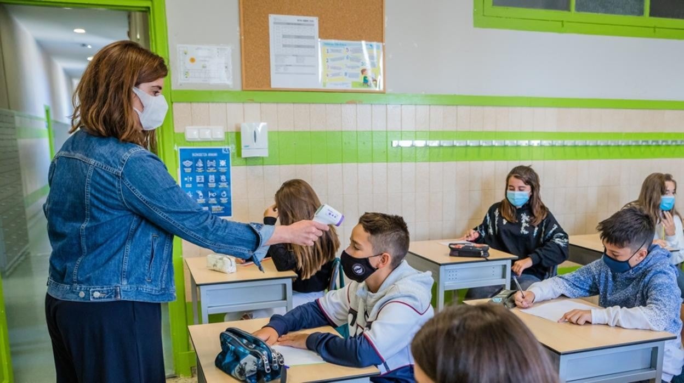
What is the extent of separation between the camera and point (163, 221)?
4.62ft

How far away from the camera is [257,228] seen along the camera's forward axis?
1591 millimetres

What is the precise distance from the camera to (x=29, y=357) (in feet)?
11.4

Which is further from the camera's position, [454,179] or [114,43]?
[454,179]

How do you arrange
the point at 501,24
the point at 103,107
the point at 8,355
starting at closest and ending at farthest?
the point at 103,107 → the point at 8,355 → the point at 501,24

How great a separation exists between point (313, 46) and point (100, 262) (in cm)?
249

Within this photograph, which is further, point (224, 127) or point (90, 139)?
point (224, 127)

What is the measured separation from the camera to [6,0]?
2895mm

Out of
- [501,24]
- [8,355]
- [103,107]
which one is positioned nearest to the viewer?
[103,107]

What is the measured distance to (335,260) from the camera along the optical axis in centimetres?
287

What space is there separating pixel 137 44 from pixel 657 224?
12.2ft

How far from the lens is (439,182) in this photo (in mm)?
3934

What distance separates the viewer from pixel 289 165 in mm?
3551

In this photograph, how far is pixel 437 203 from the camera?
3.95m

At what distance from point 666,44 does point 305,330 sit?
14.3ft

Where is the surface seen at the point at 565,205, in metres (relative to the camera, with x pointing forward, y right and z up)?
(4.25, 1.97, -0.12)

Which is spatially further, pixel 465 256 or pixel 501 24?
pixel 501 24

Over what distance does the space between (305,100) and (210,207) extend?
1.03m

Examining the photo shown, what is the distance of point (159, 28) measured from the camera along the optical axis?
3.14 m

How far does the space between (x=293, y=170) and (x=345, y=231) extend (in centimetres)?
63

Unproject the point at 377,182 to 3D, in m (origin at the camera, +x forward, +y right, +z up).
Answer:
(3.78, 0.28, 0.07)

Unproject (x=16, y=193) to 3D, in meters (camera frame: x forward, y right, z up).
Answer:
(5.11, -3.46, -0.02)

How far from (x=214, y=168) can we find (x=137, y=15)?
1580mm
